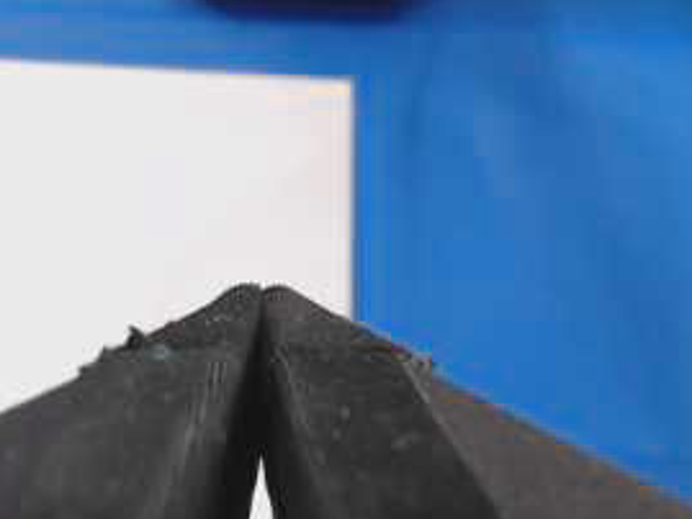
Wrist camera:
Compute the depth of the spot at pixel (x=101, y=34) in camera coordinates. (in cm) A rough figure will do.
59 cm
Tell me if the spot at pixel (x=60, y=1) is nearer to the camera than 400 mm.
no
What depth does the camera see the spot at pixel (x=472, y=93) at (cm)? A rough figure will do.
57 cm
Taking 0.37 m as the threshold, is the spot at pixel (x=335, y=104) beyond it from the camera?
yes
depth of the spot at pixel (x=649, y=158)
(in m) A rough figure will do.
0.54 m
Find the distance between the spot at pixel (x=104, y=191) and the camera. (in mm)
500 mm
